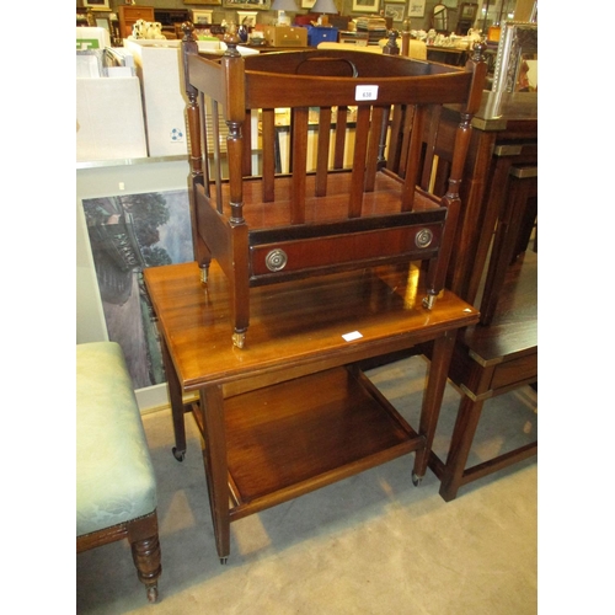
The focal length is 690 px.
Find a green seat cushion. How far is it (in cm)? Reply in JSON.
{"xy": [108, 443], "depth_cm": 137.0}
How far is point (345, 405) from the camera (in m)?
1.805
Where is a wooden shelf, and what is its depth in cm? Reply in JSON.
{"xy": [308, 436], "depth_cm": 169.3}
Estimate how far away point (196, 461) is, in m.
1.852
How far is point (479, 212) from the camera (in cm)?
147.1
